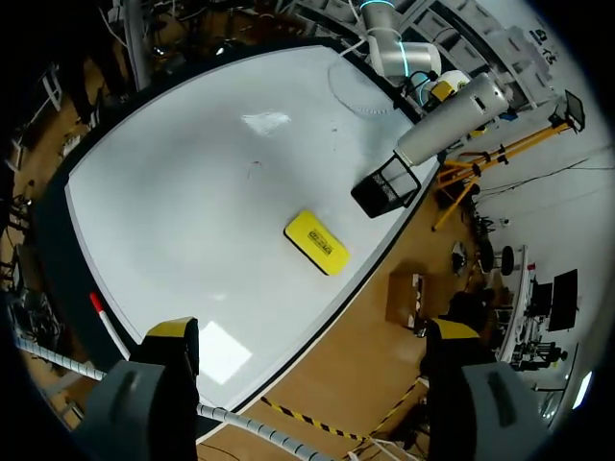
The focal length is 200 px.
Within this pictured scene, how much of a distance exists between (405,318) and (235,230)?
1.199 m

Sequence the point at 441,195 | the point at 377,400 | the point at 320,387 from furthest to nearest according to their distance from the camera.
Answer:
1. the point at 441,195
2. the point at 377,400
3. the point at 320,387

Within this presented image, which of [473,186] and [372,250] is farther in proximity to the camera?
[473,186]

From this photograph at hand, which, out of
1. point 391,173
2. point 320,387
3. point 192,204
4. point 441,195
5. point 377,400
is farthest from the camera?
point 441,195

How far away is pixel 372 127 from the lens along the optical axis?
17.87 inches

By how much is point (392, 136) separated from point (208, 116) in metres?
0.457

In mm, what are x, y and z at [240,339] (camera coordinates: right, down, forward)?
(-111, 162, 270)

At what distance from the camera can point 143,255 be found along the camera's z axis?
0.236m

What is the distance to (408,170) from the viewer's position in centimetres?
32.2

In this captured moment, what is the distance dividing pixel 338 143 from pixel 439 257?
5.509ft

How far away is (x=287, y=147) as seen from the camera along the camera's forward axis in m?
0.358

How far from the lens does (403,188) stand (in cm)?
35.7

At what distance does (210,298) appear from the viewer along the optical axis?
0.267 m

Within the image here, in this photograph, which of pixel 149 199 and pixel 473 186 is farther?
pixel 473 186

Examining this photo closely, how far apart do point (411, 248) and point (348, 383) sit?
1119 mm

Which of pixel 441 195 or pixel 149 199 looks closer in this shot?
pixel 149 199

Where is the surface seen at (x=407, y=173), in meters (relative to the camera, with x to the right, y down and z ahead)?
(0.173, -0.112, 0.327)

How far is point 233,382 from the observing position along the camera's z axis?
24.8 centimetres

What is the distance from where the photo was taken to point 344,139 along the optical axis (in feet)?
1.346

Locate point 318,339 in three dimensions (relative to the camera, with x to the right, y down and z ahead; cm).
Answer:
(1.0, 18.2, 32.0)

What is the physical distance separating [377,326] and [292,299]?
3.810ft

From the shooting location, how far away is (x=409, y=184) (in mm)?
339

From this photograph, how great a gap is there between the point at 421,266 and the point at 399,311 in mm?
508
